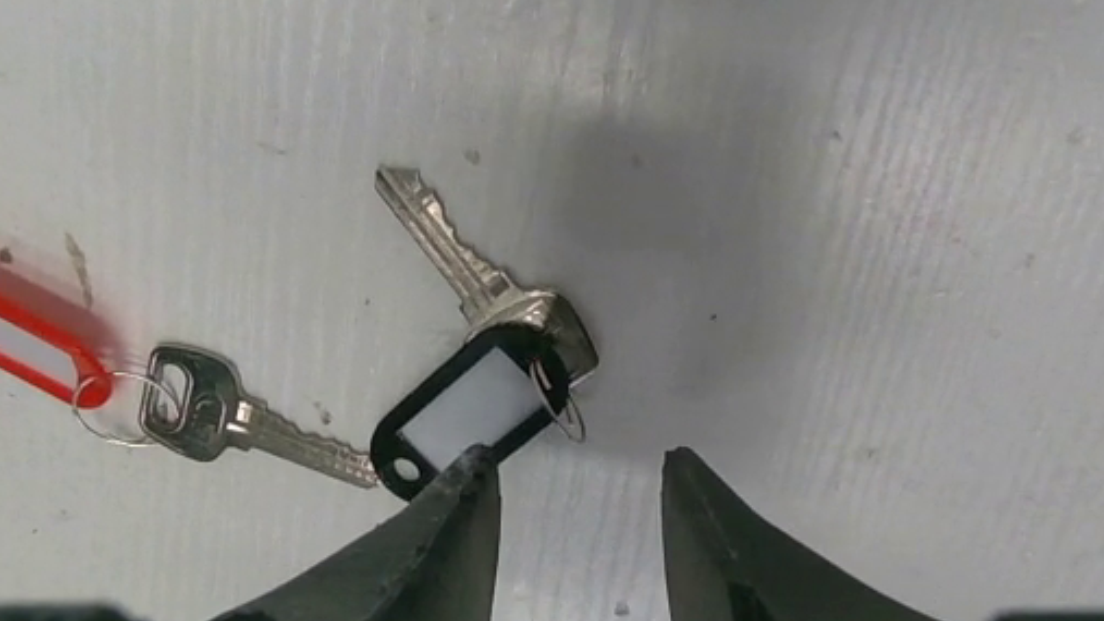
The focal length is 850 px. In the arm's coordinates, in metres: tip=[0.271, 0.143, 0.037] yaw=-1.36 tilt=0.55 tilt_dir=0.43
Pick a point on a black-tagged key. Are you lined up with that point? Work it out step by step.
Black-tagged key: at (482, 399)
Going straight down, the gripper lands at: (594, 423)
Error right in the picture ≈ -0.022 m
Error up in the picture ≈ 0.005 m
Picture right, in the arm's axes = (cos(yaw), sin(yaw)) = (cos(-1.36), sin(-1.36)) = (0.209, -0.978)
Picture up, in the arm's axes = (-sin(yaw), cos(yaw)) = (0.978, 0.209)
Move = error right × picture right + error up × picture up = -0.022 × (0.209, -0.978) + 0.005 × (0.978, 0.209) = (0.000, 0.023) m
Goal = tip + move = (0.271, 0.143) + (0.000, 0.023) = (0.271, 0.166) m
Distance to move = √(0.000² + 0.023²) = 0.023 m
Lined up (within 0.02 m)? 0.023 ≥ 0.02, so no
